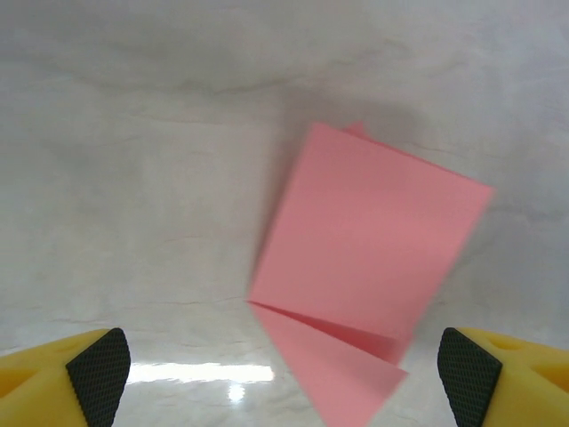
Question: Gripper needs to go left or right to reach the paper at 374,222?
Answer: Right, as far as I can tell.

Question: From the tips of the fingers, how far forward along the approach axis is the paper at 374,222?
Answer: Something like 9.4 cm.

